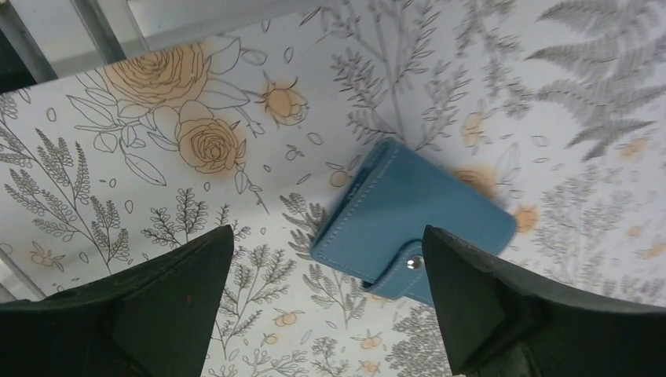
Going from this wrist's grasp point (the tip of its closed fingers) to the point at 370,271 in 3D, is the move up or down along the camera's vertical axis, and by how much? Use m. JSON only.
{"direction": "down", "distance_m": 0.026}

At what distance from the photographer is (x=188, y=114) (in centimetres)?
14.7

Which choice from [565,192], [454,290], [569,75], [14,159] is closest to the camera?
[454,290]

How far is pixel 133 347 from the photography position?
0.074m

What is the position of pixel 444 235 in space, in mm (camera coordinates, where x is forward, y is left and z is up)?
(130, -42, -17)

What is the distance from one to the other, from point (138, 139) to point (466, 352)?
0.152 metres

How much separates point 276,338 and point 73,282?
11.8cm

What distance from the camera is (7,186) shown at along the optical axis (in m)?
0.143

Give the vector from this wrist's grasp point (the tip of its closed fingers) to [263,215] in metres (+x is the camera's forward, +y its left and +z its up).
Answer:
(0.028, 0.035, 0.006)

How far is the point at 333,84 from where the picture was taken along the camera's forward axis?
0.509ft

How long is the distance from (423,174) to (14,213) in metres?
0.189

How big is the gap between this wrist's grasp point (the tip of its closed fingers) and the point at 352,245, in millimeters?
33

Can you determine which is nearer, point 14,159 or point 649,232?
point 14,159

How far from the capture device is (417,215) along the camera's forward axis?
0.179 meters

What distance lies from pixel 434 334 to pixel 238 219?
177 mm

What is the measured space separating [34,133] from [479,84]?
0.663ft

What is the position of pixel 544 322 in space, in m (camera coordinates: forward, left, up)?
(0.065, -0.041, -0.025)

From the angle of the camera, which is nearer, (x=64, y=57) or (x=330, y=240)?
(x=64, y=57)

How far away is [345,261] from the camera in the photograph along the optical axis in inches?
7.21

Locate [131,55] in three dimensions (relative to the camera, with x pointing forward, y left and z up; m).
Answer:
(0.135, 0.082, 0.055)

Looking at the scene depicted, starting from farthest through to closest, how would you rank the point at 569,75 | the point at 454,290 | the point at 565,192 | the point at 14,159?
the point at 565,192
the point at 569,75
the point at 14,159
the point at 454,290

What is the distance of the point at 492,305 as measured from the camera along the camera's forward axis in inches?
3.36

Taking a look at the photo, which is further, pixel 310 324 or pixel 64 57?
pixel 310 324

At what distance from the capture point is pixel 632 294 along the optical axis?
0.293m

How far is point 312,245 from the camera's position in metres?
0.187

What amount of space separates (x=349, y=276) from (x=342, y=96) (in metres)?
0.109

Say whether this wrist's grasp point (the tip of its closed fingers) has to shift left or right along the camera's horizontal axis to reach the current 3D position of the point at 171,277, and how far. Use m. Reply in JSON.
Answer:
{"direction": "left", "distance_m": 0.042}
